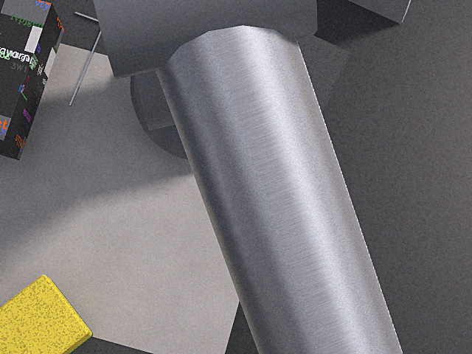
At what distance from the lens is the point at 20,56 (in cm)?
107.3

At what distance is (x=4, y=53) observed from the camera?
107.4 centimetres

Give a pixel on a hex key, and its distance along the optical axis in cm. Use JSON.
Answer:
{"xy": [89, 57], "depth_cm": 115.0}

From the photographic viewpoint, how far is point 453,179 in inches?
68.46

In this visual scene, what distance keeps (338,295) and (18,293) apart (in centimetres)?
48.8

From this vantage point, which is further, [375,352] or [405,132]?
[405,132]

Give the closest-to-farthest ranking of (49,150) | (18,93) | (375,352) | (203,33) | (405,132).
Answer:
(203,33), (375,352), (18,93), (49,150), (405,132)

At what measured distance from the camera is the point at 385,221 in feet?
5.670

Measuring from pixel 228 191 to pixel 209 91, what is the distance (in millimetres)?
54

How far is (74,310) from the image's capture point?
3.546 feet

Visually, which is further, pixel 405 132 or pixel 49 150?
pixel 405 132

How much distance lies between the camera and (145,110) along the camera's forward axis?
1003mm

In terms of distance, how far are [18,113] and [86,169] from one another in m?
0.087

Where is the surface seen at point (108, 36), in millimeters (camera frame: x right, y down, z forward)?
(-63, -69, 609)

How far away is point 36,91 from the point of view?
3.676ft

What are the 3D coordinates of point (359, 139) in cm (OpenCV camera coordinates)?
(17.5, -5.3, 175.2)

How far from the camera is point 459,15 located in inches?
70.37

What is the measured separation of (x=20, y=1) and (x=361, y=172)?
76.8 cm
